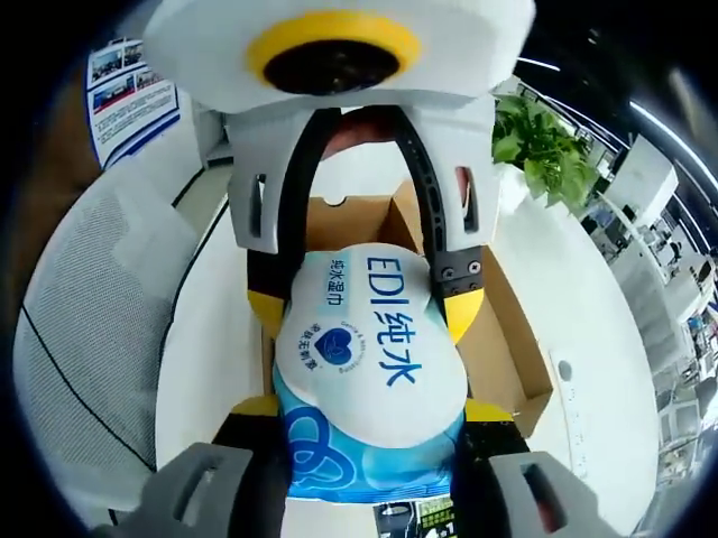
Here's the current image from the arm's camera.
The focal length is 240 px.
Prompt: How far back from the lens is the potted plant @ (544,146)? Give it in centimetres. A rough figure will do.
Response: approximately 33 centimetres

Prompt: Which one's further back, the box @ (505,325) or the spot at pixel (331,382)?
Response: the box @ (505,325)

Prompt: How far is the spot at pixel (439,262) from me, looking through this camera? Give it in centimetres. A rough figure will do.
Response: approximately 9 centimetres

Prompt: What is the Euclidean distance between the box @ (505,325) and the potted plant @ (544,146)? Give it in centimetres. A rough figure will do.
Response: approximately 40 centimetres

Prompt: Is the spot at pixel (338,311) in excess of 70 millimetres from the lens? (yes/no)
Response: yes

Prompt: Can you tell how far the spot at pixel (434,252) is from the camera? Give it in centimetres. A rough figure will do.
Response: approximately 9 centimetres

